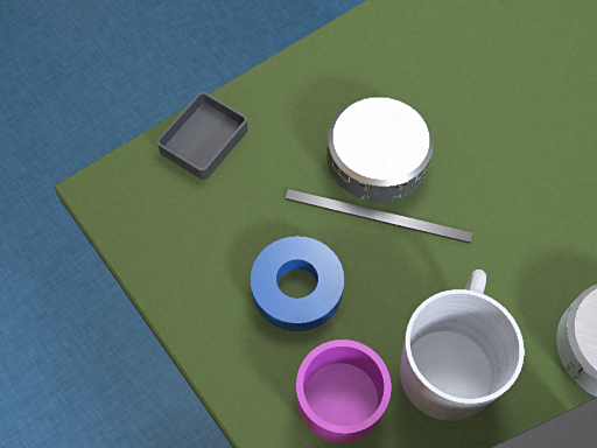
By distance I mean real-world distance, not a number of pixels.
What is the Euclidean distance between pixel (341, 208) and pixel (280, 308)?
10.5 cm.

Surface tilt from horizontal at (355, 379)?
0 deg.

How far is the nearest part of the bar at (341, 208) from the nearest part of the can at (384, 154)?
0.6 cm.

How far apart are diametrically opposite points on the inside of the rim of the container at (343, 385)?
5.5 cm.

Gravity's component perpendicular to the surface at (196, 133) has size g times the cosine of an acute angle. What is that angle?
0 deg.

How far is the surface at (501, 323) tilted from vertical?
3 deg.

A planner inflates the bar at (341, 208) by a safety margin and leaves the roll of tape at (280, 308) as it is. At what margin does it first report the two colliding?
3.7 cm.

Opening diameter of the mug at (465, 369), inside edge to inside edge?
7.2 cm.

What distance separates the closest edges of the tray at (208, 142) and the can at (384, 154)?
7.1 cm.

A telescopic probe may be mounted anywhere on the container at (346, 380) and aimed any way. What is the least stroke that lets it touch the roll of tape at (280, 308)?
2.6 cm.

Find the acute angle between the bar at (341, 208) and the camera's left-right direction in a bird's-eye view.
15 deg.

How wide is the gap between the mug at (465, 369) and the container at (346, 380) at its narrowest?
1.2 cm.

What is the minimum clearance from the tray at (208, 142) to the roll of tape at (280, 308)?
8.8 cm.

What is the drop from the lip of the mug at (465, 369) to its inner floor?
6.7 cm.

